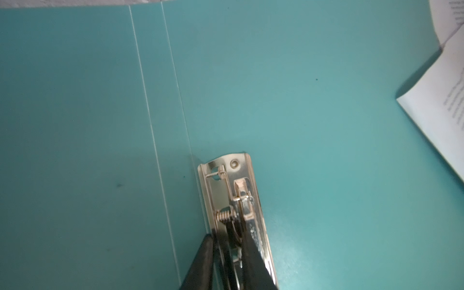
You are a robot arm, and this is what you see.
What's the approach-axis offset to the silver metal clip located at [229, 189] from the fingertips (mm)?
10 mm
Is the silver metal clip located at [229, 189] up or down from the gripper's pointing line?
up
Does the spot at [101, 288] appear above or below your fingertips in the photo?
below
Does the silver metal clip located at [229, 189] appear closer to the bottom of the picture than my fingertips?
no
